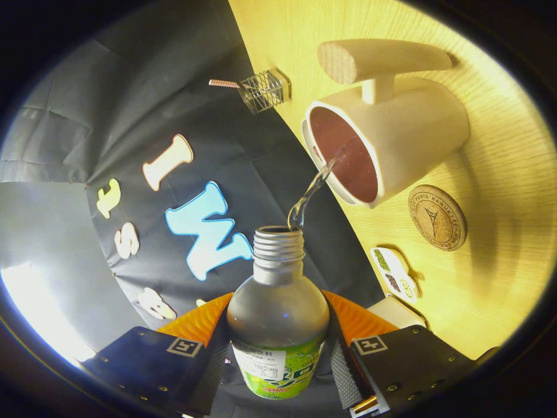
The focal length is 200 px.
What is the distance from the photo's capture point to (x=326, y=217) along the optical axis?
2.024 ft

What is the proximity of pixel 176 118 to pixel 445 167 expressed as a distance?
36.20 inches

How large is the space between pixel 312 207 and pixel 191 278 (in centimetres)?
58.0

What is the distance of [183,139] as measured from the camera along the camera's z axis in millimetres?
705

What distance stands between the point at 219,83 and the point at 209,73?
1.262ft

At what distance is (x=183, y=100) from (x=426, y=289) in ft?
3.378

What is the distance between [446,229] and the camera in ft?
0.483

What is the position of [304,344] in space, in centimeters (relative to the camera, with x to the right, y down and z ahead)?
(1.4, 8.5, 8.3)

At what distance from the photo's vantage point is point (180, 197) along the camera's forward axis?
0.720 metres

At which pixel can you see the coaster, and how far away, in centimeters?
(437, 217), 15.7 centimeters

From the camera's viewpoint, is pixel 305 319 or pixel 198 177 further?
pixel 198 177

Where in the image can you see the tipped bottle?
(278, 319)

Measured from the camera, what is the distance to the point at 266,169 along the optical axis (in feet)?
2.172

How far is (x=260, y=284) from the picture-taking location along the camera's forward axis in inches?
3.93

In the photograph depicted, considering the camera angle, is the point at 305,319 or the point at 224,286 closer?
the point at 305,319

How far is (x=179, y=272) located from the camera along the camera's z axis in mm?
720

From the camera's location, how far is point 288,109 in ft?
1.625

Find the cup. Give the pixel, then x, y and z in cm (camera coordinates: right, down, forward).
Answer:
(399, 136), at (5.2, -3.7, 6.9)

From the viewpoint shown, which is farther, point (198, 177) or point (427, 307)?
point (198, 177)

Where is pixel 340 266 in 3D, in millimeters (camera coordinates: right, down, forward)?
(203, 215, 602)
